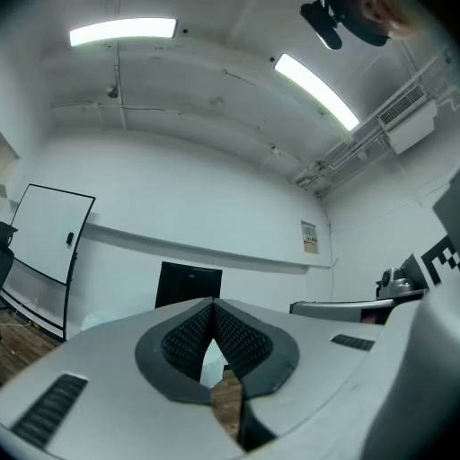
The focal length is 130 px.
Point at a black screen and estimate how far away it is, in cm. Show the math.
Pixel: (188, 286)
Endpoints: (158, 284), (219, 293)
Apparent size = √((219 - 158)² + (293 - 284)²) = 62 px
Physical size ≈ 39.1 cm
Depth = focal length × physical size / apparent size = 130 × 39.1 / 62 = 82.0 cm
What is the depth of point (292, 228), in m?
1.914
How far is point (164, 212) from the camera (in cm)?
140.9
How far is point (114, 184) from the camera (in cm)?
132.0
